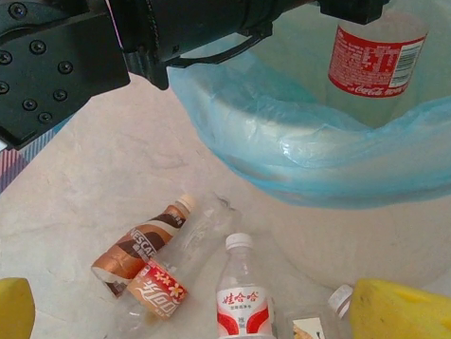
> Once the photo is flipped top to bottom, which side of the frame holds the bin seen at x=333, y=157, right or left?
Right
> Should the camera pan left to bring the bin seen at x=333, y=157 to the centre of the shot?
No
